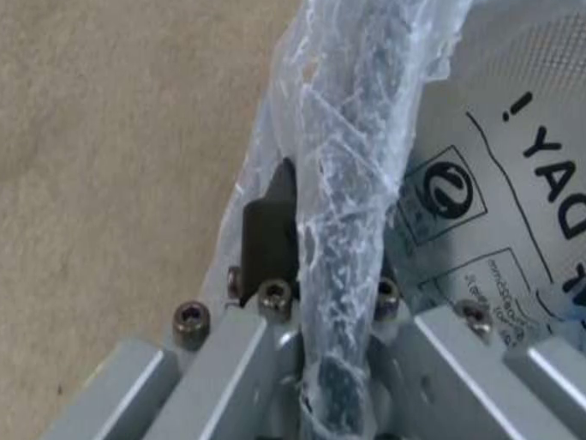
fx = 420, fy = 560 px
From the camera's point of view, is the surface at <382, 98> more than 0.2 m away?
No.
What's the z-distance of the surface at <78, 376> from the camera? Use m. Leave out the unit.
0.39
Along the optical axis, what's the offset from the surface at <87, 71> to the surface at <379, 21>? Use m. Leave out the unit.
-0.31
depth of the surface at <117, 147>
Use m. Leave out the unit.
0.41
